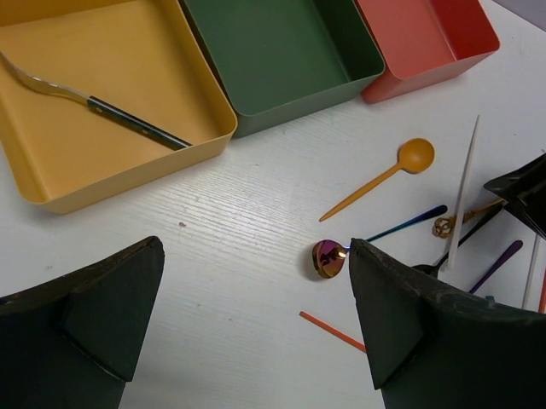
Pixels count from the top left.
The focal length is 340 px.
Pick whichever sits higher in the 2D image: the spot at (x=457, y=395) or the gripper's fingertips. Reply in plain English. The gripper's fingertips are higher in the 2D image.
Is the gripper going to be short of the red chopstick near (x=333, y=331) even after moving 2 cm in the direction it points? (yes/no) Yes
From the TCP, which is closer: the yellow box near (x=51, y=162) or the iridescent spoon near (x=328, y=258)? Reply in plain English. The iridescent spoon is the nearer one.
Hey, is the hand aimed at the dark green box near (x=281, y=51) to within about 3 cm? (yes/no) No
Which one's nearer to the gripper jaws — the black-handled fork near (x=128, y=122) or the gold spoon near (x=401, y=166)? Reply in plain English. The nearer one: the black-handled fork.
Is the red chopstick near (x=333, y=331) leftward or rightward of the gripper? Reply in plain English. My answer: right.
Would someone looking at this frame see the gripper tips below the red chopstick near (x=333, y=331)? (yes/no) No.
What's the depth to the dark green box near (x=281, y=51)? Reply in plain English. 39.7 cm or so.
